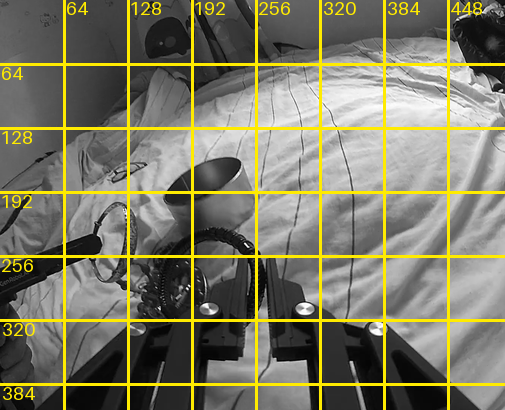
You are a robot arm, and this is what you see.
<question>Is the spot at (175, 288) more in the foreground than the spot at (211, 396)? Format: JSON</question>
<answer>{"value": false}</answer>
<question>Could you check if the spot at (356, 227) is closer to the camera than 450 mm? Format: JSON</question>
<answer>{"value": true}</answer>
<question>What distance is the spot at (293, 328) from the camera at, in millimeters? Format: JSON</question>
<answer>{"value_mm": 73}</answer>
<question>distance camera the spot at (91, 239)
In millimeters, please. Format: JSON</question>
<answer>{"value_mm": 173}</answer>
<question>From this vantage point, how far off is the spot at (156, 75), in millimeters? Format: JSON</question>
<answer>{"value_mm": 761}</answer>
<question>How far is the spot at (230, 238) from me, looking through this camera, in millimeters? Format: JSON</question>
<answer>{"value_mm": 142}</answer>
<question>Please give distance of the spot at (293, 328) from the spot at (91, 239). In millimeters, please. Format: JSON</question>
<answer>{"value_mm": 189}</answer>
